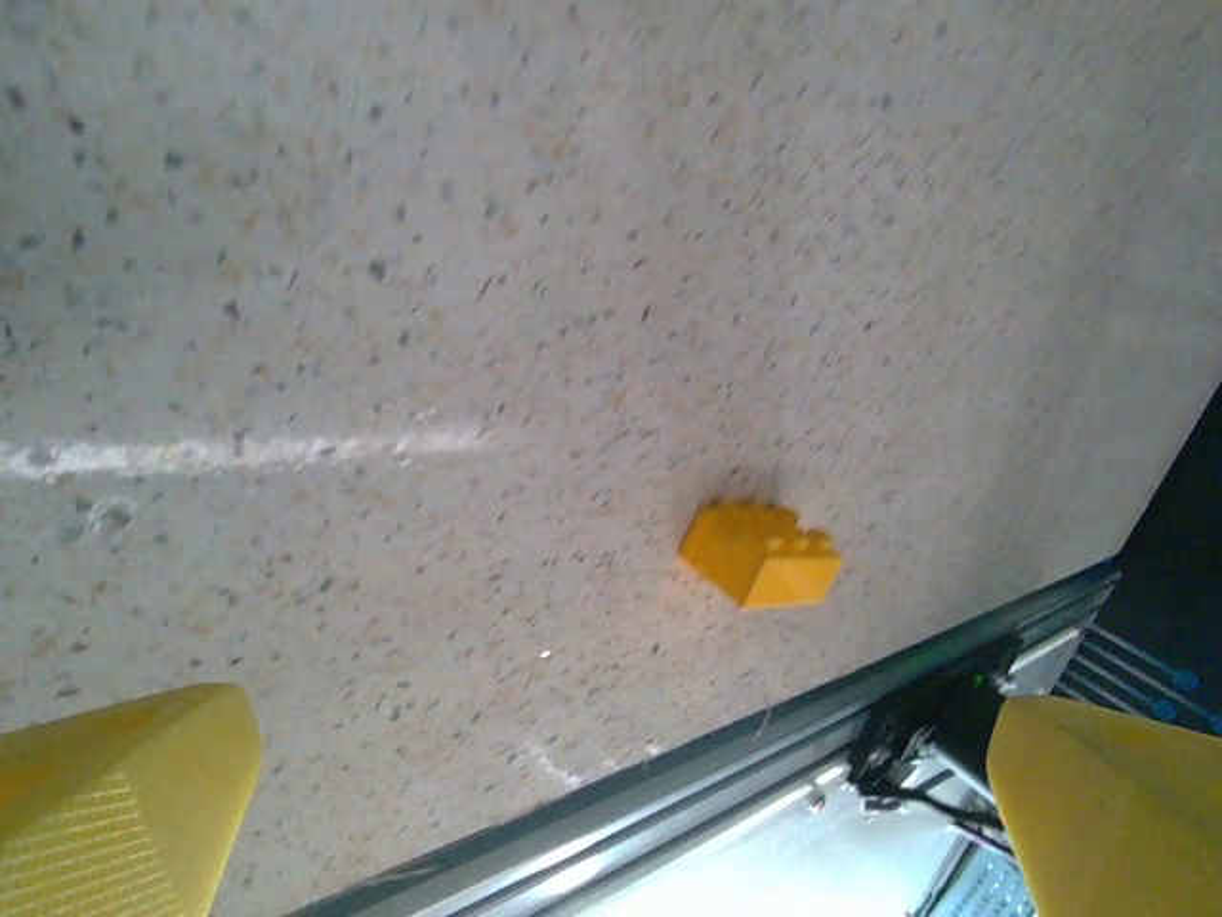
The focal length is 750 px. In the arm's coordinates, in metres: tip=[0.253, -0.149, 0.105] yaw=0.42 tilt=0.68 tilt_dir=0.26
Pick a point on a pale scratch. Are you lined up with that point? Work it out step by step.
Pale scratch: pixel (249, 453)
Spot straight below the gripper: (342, 427)
Gap right in the image ≈ -0.018 m
Gap up in the image ≈ 0.001 m
Image right, in the arm's axes = (cos(yaw), sin(yaw)) = (cos(0.42), sin(0.42)) = (0.913, 0.408)
Image up, in the arm's axes = (-sin(yaw), cos(yaw)) = (-0.408, 0.913)
Move = gap right · image right + gap up · image up = -0.018 · (0.913, 0.408) + 0.001 · (-0.408, 0.913) = (-0.017, -0.006) m
Goal = tip + move = (0.253, -0.149) + (-0.017, -0.006) = (0.236, -0.155) m
Length of the move = √((-0.017)² + (-0.006)²) = 0.018 m
Lined up (within 0.02 m)? 0.018 < 0.02, so yes
